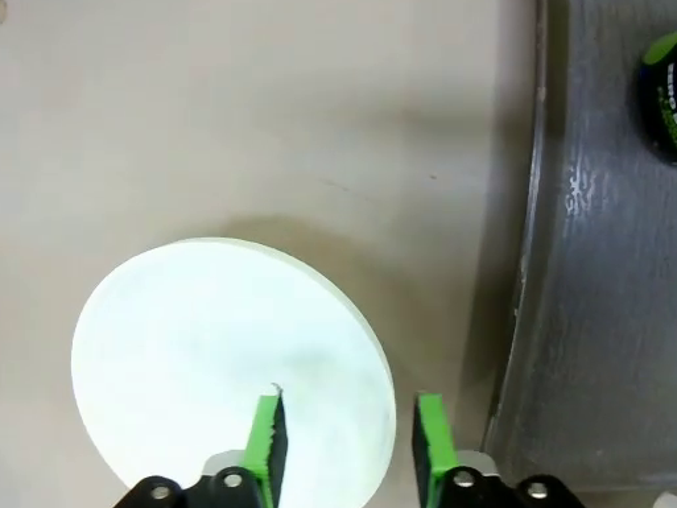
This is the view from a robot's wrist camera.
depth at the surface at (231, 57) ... 16 cm
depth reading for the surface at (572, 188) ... 16 cm
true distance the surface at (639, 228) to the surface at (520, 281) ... 5 cm
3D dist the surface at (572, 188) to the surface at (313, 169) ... 9 cm
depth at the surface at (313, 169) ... 17 cm
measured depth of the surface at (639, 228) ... 15 cm
